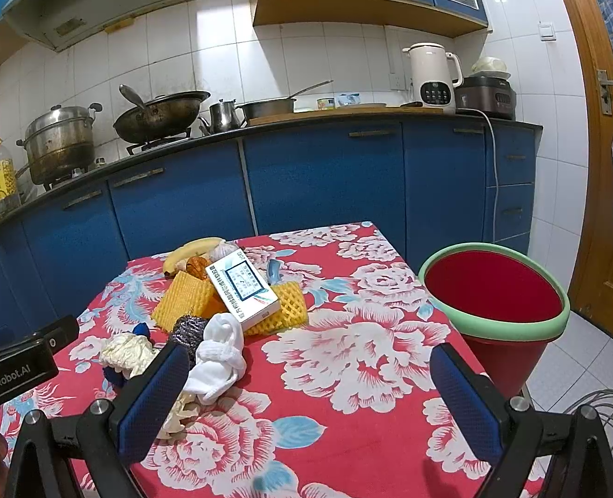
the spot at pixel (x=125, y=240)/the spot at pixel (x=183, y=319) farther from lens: spot at pixel (x=125, y=240)
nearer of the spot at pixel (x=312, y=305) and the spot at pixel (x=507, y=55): spot at pixel (x=312, y=305)
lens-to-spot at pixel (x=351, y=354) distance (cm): 25
